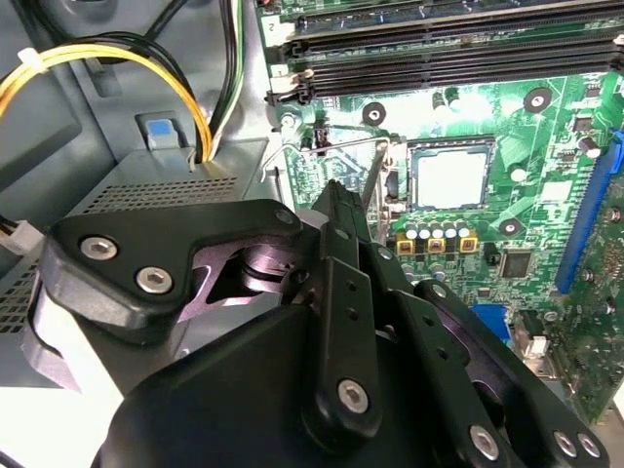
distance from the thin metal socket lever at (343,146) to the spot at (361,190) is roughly 2.9cm
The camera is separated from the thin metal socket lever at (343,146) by 20.4cm.
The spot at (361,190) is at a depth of 22.1cm.
